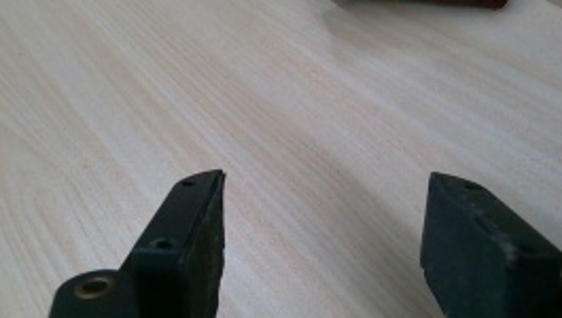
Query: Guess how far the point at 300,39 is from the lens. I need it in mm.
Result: 177 millimeters
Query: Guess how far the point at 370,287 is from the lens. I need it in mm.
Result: 139 millimeters
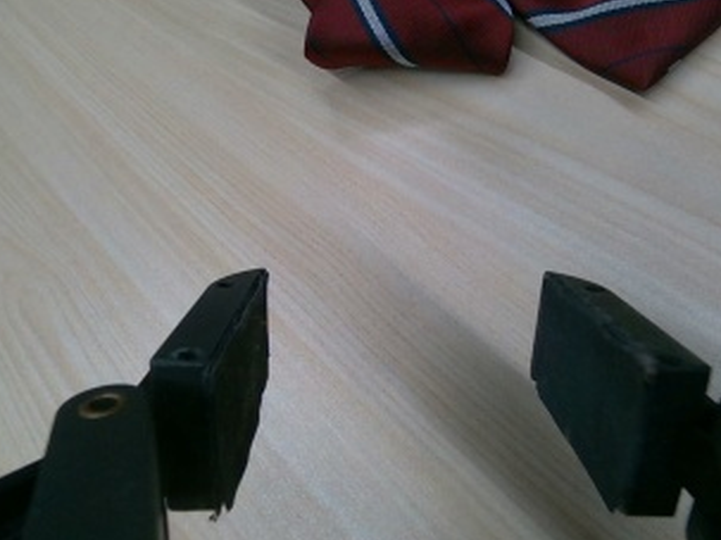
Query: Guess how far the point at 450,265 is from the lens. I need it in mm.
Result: 151 millimeters
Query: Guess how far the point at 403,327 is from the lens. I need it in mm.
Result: 149 millimeters
